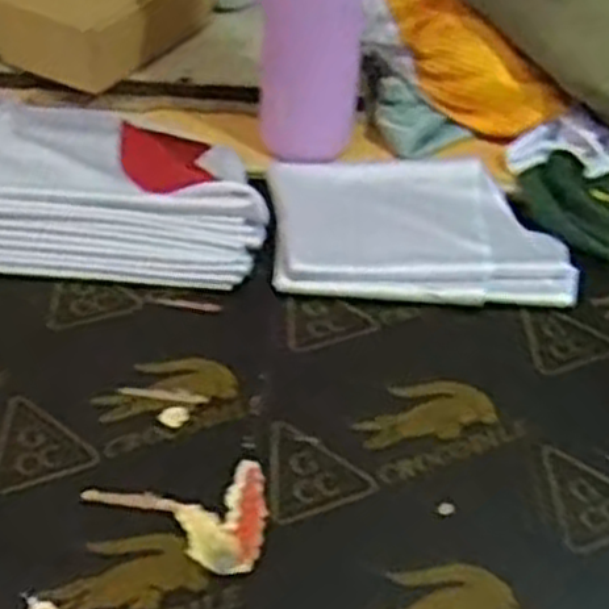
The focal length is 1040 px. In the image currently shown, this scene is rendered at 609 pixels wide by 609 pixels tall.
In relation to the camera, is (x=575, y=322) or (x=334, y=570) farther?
(x=575, y=322)

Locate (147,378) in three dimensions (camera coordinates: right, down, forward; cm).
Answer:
(-12.0, 5.6, 79.0)

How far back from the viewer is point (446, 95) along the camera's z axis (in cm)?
101.9

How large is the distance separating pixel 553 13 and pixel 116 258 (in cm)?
46.3

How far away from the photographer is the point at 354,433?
78.3 cm

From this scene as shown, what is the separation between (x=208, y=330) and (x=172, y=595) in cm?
24.6

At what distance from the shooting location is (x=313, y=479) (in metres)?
0.73

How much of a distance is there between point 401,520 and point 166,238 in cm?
31.3

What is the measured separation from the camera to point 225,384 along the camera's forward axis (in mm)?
791

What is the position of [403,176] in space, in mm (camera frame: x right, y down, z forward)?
(91, -118, 965)

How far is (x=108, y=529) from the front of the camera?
2.270ft

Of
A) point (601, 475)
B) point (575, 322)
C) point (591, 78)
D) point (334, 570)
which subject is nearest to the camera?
point (334, 570)

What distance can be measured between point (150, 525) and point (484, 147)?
53.7 centimetres

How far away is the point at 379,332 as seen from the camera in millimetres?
854

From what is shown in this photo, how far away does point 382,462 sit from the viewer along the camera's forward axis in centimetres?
76.1

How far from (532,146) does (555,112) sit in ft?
0.13

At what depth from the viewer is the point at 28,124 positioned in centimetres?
96.6

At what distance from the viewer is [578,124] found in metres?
1.01

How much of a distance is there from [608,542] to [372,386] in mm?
200

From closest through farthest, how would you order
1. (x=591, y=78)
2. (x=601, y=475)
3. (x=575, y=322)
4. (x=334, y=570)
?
(x=334, y=570) → (x=601, y=475) → (x=575, y=322) → (x=591, y=78)

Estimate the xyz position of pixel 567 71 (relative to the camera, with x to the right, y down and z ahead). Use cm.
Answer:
(24.9, -22.1, 99.5)

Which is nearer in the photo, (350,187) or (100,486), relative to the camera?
(100,486)
